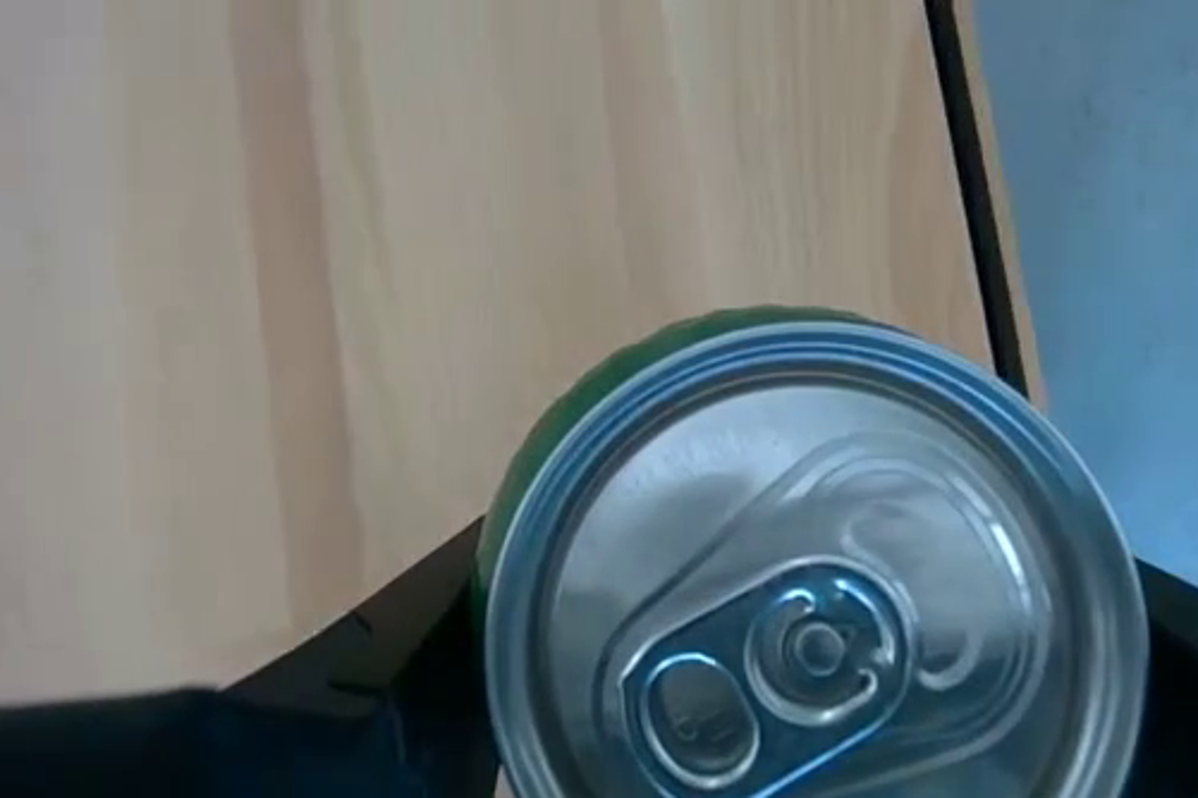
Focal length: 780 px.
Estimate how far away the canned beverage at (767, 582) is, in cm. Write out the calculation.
Actual size ≈ 6.1 cm
Endpoints: (481, 582), (1137, 582)
Apparent size = 1137 − 481 = 656 px
Distance from the camera = focal length × actual size ÷ apparent size = 780 × 6.1 ÷ 656 = 7.3 cm
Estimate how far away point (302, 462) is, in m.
0.268
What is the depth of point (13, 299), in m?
0.266
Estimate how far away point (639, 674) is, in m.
0.068
